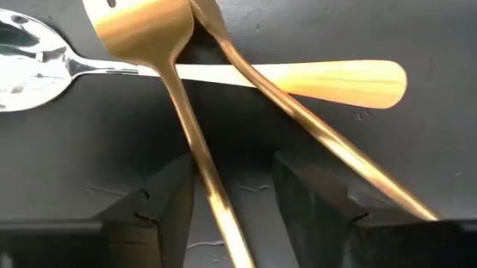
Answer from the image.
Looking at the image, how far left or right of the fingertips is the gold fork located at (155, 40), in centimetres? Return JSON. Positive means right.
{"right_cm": -3}

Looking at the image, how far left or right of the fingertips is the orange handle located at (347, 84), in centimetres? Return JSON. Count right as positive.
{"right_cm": 4}

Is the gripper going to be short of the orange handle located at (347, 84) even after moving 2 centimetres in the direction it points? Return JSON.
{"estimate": false}

